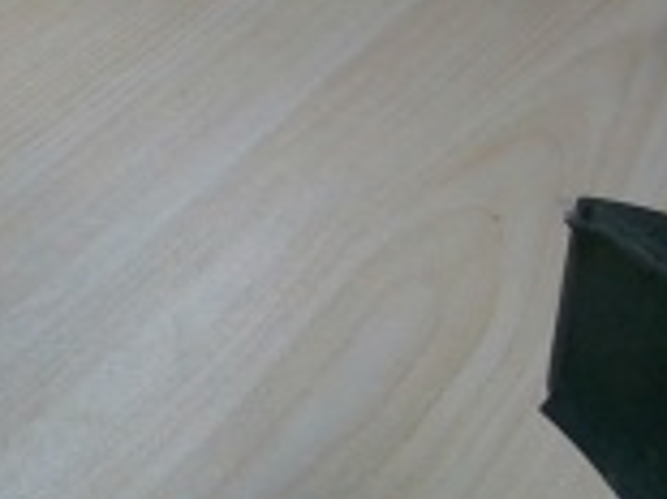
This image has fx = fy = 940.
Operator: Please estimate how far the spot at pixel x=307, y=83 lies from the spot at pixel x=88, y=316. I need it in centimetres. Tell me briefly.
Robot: Best guess: 8.2 cm.
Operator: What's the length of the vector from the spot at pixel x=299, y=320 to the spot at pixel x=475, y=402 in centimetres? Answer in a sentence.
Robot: That's roughly 3.3 cm.
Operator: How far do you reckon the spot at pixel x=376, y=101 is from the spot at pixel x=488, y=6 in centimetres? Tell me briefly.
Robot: About 5.1 cm apart.
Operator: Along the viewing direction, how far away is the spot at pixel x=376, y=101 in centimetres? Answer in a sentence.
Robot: The spot at pixel x=376, y=101 sits about 21.9 cm away.
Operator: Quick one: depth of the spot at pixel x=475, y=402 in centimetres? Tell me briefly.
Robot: Depth: 17.4 cm.
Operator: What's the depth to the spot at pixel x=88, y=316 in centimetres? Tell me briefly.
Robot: About 16.8 cm.
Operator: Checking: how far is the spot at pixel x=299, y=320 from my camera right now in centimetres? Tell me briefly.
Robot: Depth: 17.7 cm.
